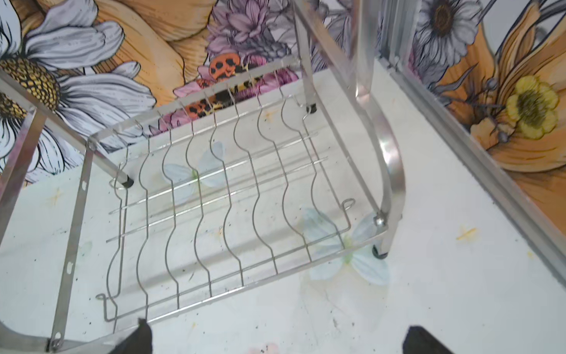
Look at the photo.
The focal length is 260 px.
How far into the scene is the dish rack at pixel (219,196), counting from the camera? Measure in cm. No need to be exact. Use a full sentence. The distance from the camera to the dish rack at pixel (219,196) is 37 cm.
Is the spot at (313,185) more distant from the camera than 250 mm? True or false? true
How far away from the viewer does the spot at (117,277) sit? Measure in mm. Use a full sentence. Seen from the camera, the spot at (117,277) lies at a depth of 333 mm.
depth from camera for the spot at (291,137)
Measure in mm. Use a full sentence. Relative to the camera, the spot at (291,137) sits at a depth of 412 mm.
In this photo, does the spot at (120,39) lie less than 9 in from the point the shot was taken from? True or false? false
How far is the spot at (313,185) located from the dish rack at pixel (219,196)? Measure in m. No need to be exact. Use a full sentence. A straight line from the spot at (313,185) to the dish rack at pixel (219,196) would be 0.13 m long.
